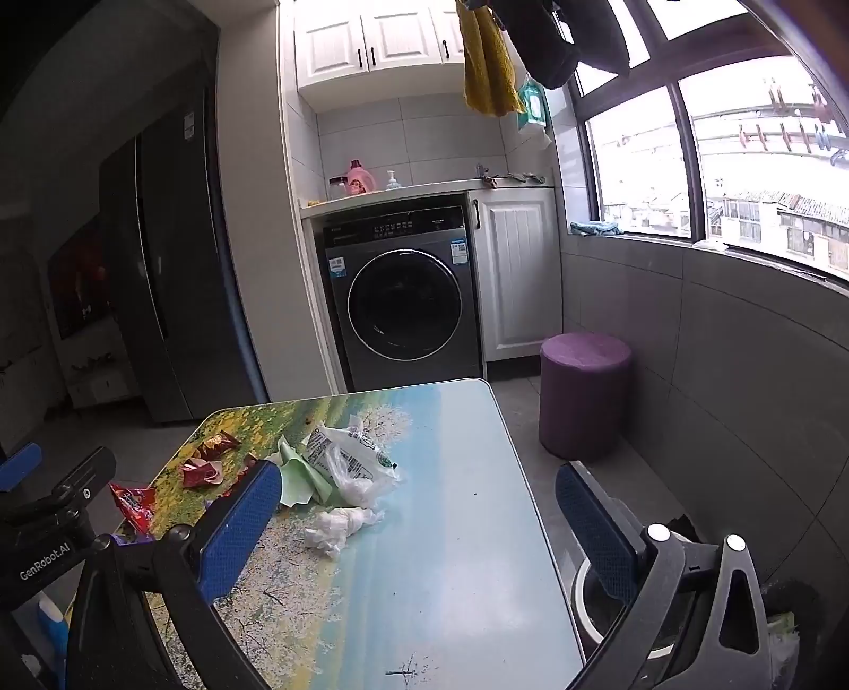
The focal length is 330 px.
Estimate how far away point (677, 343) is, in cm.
67.8
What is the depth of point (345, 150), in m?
1.608
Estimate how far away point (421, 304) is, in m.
1.348
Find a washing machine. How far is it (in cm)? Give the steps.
Pixel: (399, 272)
Opposite edges: (334, 306), (474, 289)
Size in pixels = √((474 - 334)² + (306 - 289)²) = 141 px
True size ≈ 59.9 cm
Distance from the camera = focal length · true size / size in pixels = 330 · 59.9 / 141 = 140.2 cm
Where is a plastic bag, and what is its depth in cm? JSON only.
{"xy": [331, 530], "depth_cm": 28.9}
